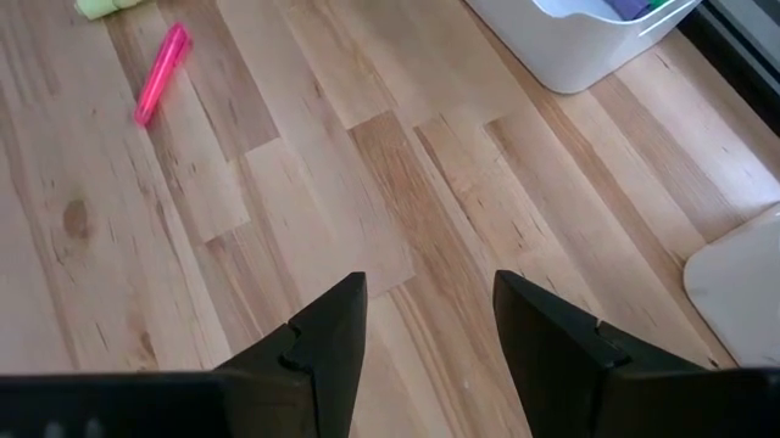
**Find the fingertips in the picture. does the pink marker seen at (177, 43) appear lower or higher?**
higher

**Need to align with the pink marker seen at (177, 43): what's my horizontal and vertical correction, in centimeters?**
18.4 to the left; 7.7 up

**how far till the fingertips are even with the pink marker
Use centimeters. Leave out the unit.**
23.9

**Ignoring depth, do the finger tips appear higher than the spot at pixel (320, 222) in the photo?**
no

